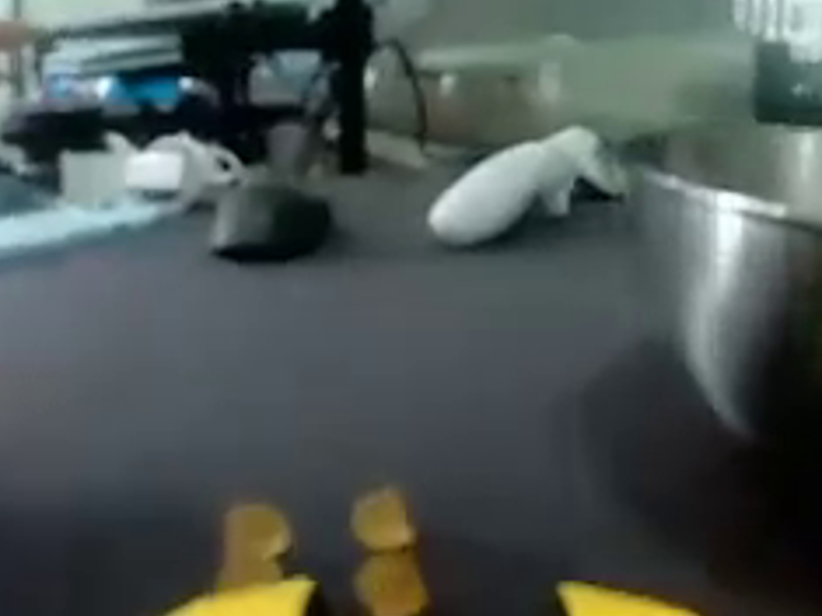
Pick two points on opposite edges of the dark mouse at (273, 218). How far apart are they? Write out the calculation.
True span ~ 6.8 cm
Edge pixels: (218, 218), (330, 218)
Span in pixels = 330 - 218 = 112 px
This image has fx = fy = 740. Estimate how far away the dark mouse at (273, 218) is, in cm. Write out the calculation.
Distance = focal length * true span / span in pixels = 740 * 6.8 / 112 = 44.9 cm
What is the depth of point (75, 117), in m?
1.52
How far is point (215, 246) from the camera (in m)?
0.41
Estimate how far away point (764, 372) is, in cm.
13.8
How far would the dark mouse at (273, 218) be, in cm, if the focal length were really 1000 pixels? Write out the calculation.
Distance = focal length * true span / span in pixels = 1000 * 6.8 / 112 = 60.7 cm
